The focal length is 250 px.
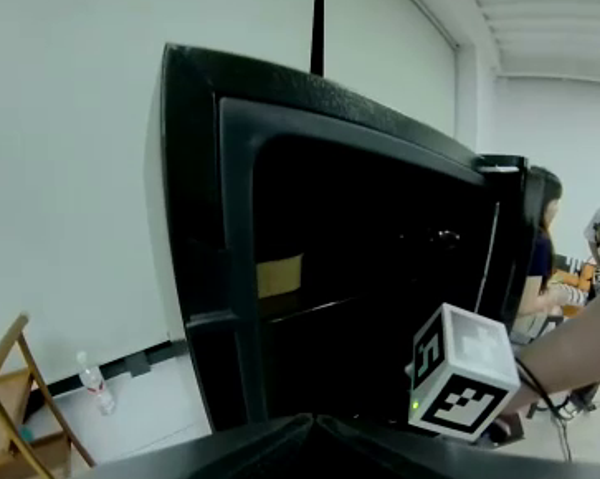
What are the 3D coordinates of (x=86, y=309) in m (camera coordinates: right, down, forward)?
(-0.673, 0.187, 0.633)

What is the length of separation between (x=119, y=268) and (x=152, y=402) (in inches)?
17.94

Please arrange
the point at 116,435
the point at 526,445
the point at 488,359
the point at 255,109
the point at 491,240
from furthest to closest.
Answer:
1. the point at 526,445
2. the point at 116,435
3. the point at 491,240
4. the point at 488,359
5. the point at 255,109

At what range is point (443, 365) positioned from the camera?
0.14m

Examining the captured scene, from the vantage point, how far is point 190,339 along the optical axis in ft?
0.36

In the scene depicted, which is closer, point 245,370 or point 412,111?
point 245,370

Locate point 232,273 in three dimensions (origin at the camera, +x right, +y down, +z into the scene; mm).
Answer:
(-29, 14, 106)

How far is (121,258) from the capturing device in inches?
27.78

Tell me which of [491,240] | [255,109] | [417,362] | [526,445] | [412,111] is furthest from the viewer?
[412,111]

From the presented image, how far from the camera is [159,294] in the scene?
794 mm

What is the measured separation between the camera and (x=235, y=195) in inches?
4.05

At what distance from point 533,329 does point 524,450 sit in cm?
63.1

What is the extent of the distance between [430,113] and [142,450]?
2634 mm

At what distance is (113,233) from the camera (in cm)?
68.4

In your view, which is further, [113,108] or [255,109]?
[113,108]

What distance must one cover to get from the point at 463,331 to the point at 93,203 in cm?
89.6

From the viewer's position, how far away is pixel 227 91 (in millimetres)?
104

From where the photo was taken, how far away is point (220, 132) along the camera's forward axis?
96 mm

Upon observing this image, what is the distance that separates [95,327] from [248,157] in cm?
89.3

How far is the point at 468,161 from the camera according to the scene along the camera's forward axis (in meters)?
0.23

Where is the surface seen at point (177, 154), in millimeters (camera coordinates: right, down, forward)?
(-52, -38, 104)

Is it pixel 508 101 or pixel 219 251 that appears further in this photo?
pixel 508 101

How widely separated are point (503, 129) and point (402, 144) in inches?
142.73
